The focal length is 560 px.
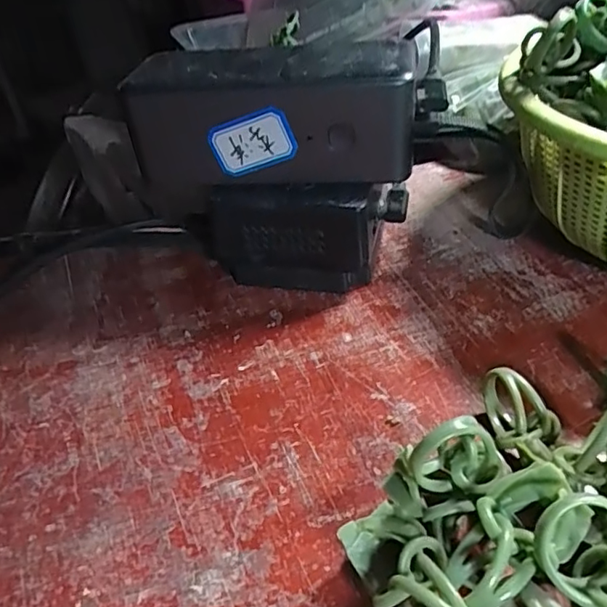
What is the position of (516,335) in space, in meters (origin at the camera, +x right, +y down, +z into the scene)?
(0.093, 0.014, 0.246)

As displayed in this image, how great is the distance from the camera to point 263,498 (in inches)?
7.74

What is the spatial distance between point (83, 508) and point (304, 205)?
0.496ft

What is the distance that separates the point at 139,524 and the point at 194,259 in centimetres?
15.6

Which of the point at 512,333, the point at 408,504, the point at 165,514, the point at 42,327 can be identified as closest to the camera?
the point at 408,504

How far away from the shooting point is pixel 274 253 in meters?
0.274

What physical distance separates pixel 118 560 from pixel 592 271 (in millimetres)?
242

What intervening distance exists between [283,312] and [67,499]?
12.2cm

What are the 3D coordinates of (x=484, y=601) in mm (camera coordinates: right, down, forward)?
(45, 74, 141)

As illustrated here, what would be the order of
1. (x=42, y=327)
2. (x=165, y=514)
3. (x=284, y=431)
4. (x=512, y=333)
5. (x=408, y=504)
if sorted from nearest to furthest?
(x=408, y=504) → (x=165, y=514) → (x=284, y=431) → (x=512, y=333) → (x=42, y=327)

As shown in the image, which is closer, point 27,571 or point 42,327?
point 27,571

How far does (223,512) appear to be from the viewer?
0.194 meters

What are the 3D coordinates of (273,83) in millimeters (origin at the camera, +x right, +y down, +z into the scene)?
(-13, -94, 241)

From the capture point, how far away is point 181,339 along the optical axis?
0.866ft

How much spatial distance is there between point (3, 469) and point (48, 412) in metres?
0.028

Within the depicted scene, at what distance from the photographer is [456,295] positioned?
27.1 centimetres

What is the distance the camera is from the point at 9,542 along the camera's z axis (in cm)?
19.1

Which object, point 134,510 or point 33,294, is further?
point 33,294

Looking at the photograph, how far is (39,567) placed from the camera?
0.184 metres

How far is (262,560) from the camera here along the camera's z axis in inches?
7.07

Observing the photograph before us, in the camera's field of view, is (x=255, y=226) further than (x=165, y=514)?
Yes

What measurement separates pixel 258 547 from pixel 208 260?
0.550 ft

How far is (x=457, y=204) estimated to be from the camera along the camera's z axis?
1.095 feet
